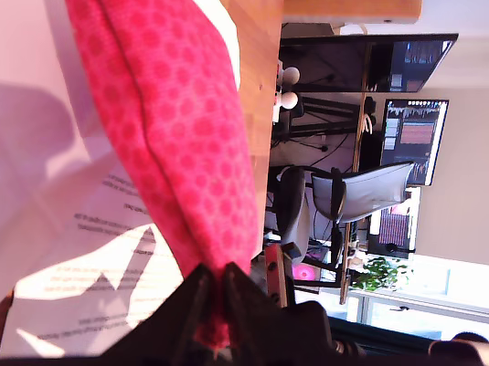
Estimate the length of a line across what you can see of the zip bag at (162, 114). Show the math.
True size ≈ 4.6 cm
Edge pixels: (106, 132), (236, 92)
Size in pixels = √((236 − 106)² + (132 − 92)²) = 136 px
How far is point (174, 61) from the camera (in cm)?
12.5
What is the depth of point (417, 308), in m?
3.46
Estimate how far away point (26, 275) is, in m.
0.17
